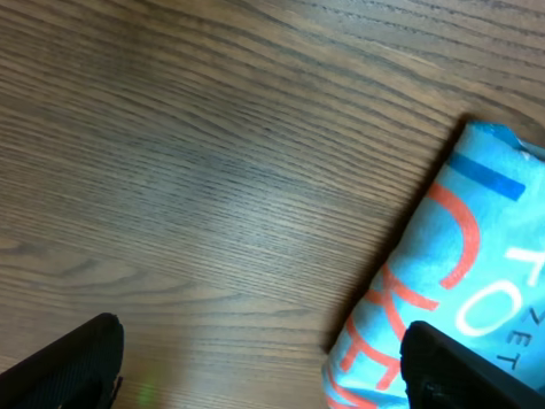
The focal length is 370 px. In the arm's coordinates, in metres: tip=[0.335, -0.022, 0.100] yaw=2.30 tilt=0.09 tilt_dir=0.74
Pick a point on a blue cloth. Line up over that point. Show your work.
Blue cloth: pixel (507, 269)
Spot straight below the gripper: (263, 157)
Offset right in the picture ≈ 0.123 m
Offset up in the picture ≈ -0.044 m
Picture right, in the arm's axes = (cos(yaw), sin(yaw)) = (cos(2.30), sin(2.30)) = (-0.666, 0.746)
Picture up, in the arm's axes = (-sin(yaw), cos(yaw)) = (-0.746, -0.666)
Move = offset right × picture right + offset up × picture up = 0.123 × (-0.666, 0.746) + (-0.044) × (-0.746, -0.666) = (-0.049, 0.121) m
Goal = tip + move = (0.335, -0.022) + (-0.049, 0.121) = (0.286, 0.099) m
Length of the move = √((-0.049)² + 0.121²) = 0.131 m
Lined up to begin with (within 0.02 m)? 0.131 ≥ 0.02, so no
